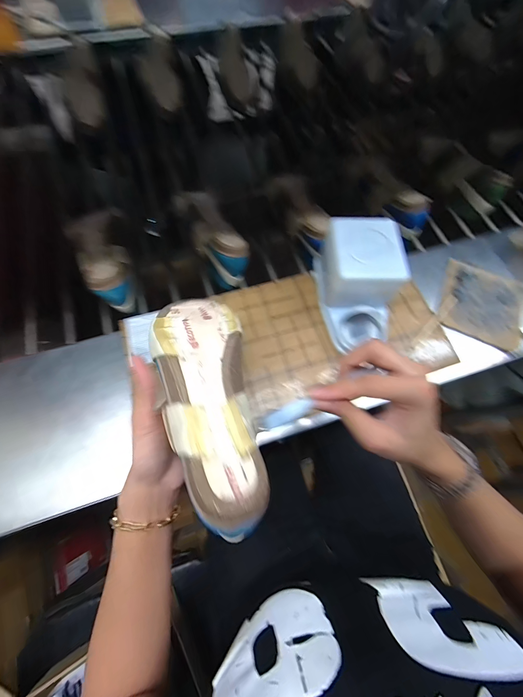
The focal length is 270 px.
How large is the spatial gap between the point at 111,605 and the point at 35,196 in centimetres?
74.7

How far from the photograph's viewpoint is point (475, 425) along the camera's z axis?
3.463 ft

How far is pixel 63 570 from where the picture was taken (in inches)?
29.05

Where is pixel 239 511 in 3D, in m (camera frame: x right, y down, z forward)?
(-0.015, 0.112, 0.189)

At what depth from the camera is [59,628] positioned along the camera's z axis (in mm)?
462

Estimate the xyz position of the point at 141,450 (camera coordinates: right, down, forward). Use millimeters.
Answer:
(-109, 93, 248)

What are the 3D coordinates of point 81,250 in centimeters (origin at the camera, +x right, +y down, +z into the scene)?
(-31.0, -16.9, 47.3)

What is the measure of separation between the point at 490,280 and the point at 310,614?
0.580m

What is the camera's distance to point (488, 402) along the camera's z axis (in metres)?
0.939

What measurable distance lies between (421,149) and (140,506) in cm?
90.7

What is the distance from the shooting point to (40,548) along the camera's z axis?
665 millimetres

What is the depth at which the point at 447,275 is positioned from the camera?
0.511 meters

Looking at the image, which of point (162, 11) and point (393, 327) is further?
point (162, 11)

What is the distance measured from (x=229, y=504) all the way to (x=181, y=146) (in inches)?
35.29

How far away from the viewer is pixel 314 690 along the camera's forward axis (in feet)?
0.535

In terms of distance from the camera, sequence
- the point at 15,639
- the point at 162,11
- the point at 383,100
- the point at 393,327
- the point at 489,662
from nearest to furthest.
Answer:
the point at 489,662 → the point at 393,327 → the point at 15,639 → the point at 383,100 → the point at 162,11

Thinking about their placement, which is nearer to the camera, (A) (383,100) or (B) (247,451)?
(B) (247,451)

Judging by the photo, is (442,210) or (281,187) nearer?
(281,187)

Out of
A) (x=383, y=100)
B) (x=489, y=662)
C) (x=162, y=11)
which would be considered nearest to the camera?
(x=489, y=662)

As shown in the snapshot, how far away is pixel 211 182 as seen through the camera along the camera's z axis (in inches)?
31.73

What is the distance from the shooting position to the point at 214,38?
0.780 metres

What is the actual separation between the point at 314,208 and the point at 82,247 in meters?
0.427

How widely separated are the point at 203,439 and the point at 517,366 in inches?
32.78
